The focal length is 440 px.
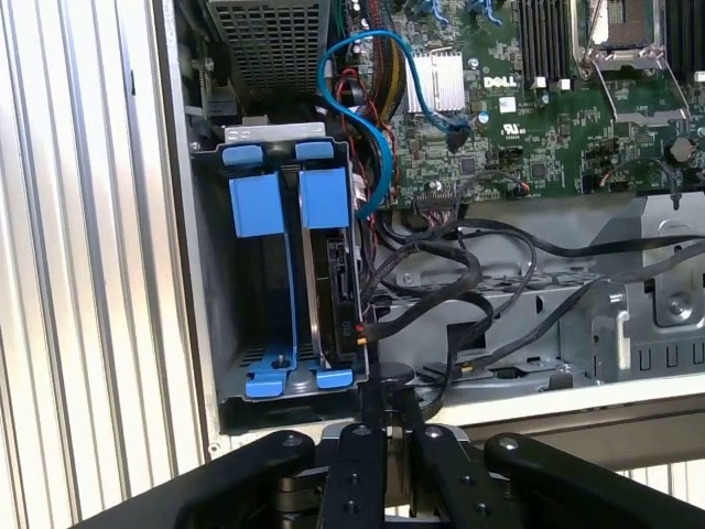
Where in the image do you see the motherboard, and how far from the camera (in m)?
(528, 120), 0.347 m

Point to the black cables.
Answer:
(463, 277)

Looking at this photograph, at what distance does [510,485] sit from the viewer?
0.10 metres

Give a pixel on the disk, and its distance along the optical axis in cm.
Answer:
(338, 290), 20.4 cm

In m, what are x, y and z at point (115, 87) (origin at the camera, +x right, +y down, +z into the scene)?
(-0.177, -0.137, 0.323)

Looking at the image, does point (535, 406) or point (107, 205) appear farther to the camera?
point (107, 205)

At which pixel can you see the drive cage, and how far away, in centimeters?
[209, 330], 18.8 centimeters

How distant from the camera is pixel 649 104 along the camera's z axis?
35.8 cm

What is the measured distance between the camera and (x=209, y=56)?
0.683ft

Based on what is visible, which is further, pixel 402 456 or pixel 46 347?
pixel 46 347

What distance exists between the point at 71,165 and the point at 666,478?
1.804 ft

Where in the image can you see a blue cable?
(370, 120)

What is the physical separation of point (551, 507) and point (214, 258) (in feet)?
0.59

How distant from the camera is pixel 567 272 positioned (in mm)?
346

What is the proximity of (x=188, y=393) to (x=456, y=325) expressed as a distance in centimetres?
21.2

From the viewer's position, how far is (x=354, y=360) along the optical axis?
0.20m

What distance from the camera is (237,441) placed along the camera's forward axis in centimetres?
18.5

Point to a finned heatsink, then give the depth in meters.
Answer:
[434, 78], 0.331 meters

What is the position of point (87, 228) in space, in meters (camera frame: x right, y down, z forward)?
(-0.198, -0.031, 0.324)

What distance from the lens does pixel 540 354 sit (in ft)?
0.90

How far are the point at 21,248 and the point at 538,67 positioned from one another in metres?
0.42

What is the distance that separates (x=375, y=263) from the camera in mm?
349

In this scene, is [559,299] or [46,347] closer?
[559,299]
